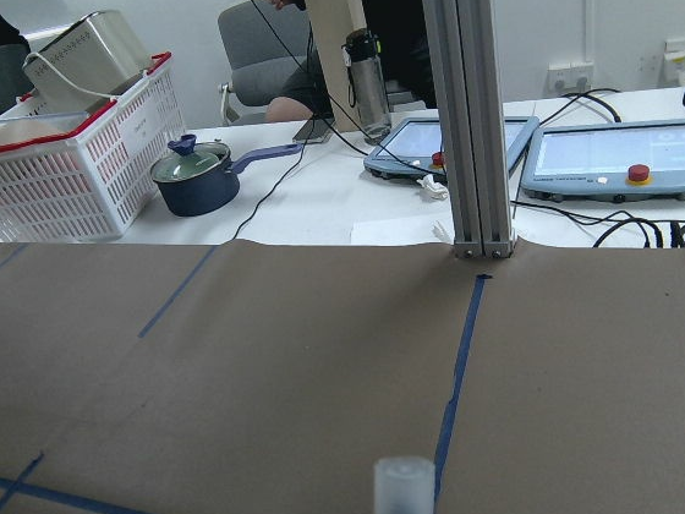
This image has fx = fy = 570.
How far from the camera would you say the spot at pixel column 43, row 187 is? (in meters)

Approximately 1.078 m.

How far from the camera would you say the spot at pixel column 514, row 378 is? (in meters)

Approximately 0.518 m.

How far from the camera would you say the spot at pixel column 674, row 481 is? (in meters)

Approximately 0.409 m.

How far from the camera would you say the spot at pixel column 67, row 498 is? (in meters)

Approximately 0.530 m.

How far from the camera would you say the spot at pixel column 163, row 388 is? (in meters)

Approximately 0.620 m.

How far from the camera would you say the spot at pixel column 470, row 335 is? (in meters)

Approximately 0.576 m.

